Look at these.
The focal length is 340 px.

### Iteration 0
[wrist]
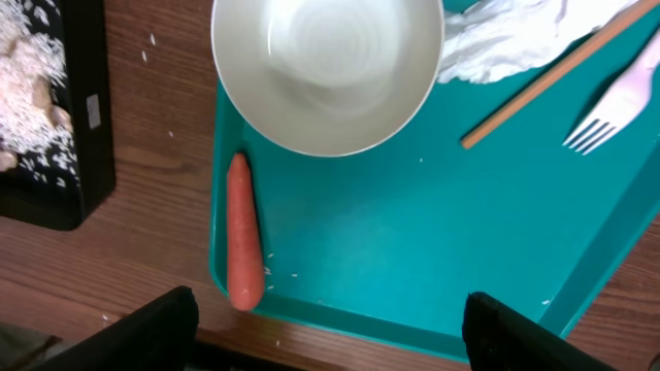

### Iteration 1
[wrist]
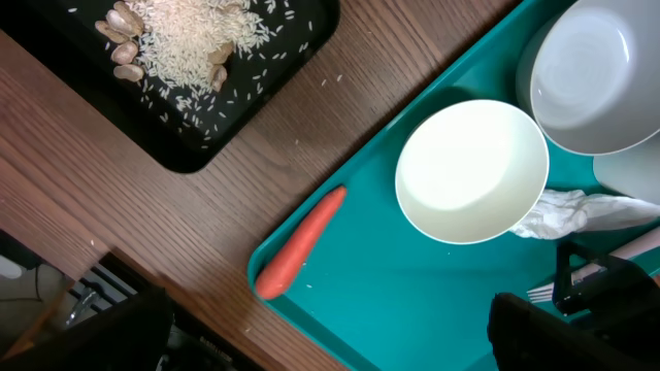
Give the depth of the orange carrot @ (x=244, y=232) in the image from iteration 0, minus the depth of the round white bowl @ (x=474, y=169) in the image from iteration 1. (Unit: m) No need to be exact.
-0.04
